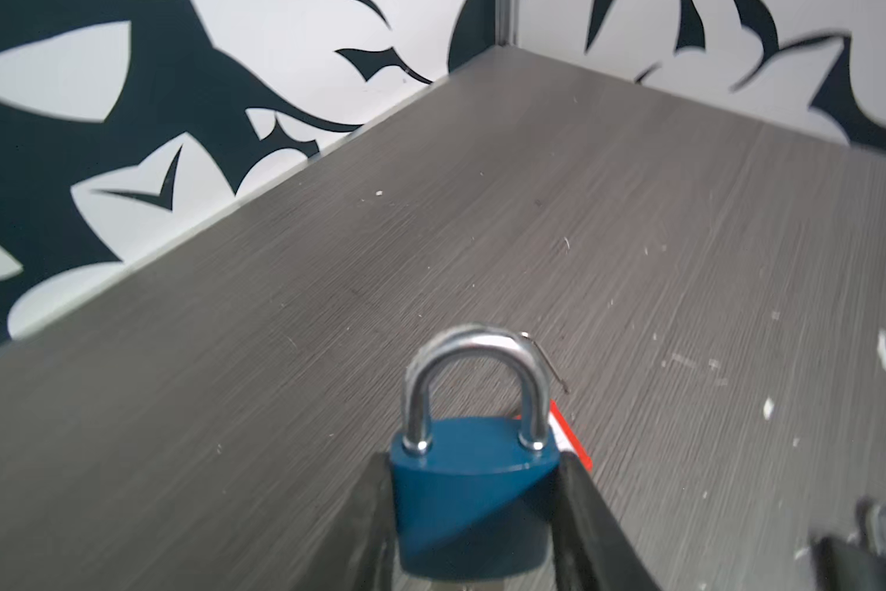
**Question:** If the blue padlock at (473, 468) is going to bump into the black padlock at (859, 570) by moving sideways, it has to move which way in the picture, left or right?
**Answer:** right

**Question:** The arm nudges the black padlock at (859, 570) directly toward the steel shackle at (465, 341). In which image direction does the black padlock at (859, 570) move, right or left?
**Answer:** left

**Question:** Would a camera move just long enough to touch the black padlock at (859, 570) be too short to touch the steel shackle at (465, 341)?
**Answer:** no

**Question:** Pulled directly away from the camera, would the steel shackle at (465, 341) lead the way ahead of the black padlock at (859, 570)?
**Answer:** no

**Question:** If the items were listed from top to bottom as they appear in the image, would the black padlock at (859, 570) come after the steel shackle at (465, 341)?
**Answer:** yes

